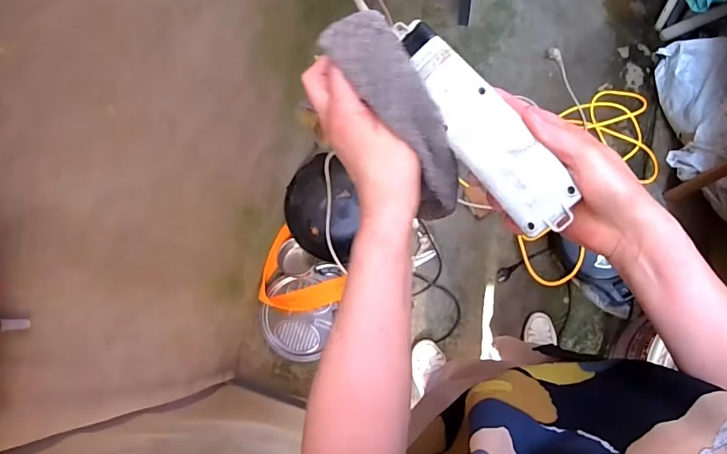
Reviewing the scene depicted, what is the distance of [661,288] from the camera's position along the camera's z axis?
298 millimetres

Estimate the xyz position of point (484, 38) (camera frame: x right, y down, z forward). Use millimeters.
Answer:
(376, -604, 1436)

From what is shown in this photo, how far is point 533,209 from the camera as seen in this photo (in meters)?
0.33

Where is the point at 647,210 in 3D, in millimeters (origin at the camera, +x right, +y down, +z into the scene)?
(195, -13, 296)

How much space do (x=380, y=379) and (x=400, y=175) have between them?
15.4 centimetres

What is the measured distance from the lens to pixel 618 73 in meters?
1.43

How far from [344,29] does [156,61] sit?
0.43 m

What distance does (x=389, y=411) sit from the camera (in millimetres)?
359

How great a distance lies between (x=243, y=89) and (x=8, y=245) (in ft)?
1.85

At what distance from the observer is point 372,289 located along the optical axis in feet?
1.18

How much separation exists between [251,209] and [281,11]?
46.7cm

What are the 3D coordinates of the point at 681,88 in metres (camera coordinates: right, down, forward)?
(0.944, -0.428, 1.195)

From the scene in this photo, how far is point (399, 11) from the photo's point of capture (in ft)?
4.74

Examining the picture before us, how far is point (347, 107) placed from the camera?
350mm

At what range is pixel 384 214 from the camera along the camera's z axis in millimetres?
358

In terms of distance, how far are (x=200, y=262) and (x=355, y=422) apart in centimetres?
70.9

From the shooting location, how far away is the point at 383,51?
0.34 metres
